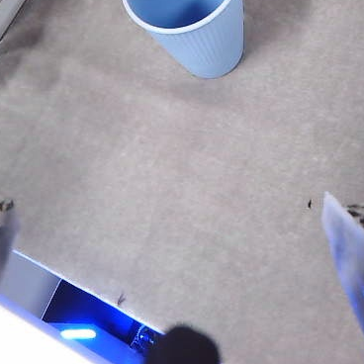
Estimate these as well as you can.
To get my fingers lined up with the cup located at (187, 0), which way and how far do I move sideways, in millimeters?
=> 11mm to the right, more or less.
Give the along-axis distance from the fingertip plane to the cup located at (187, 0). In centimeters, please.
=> That'd be 26.8cm.
